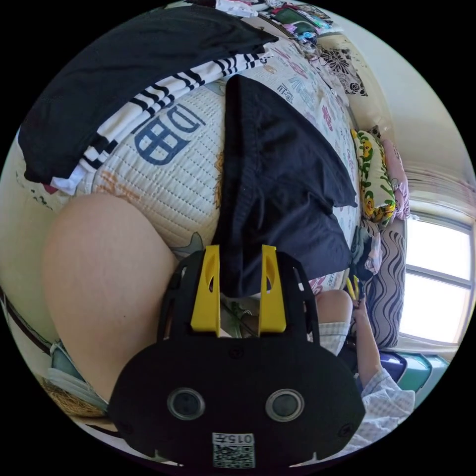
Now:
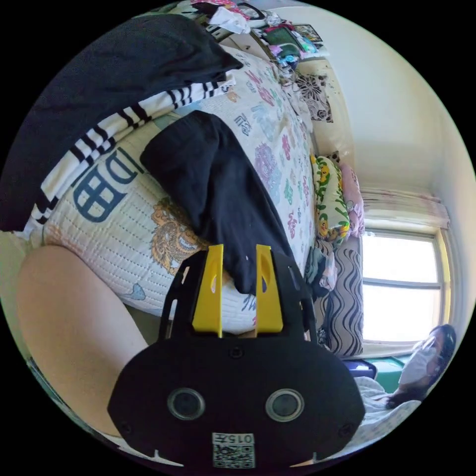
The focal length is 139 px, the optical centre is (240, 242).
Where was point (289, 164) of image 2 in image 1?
[332, 135]
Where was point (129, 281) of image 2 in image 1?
[188, 230]
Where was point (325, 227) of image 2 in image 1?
[371, 206]
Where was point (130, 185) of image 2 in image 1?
[194, 134]
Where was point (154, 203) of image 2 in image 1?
[217, 152]
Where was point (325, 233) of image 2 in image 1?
[371, 212]
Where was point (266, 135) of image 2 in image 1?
[307, 104]
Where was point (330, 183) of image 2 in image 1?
[373, 159]
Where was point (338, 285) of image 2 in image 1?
[382, 270]
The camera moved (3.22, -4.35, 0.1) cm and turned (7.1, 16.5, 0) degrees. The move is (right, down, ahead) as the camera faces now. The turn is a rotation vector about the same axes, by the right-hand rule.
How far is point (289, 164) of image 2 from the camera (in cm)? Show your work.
In image 1: (332, 135)
Lens distortion: too large to triangulate
Estimated depth: about 54.6 cm
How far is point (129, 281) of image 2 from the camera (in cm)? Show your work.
In image 1: (188, 230)
Lens distortion: too large to triangulate
Estimated depth: about 13.1 cm
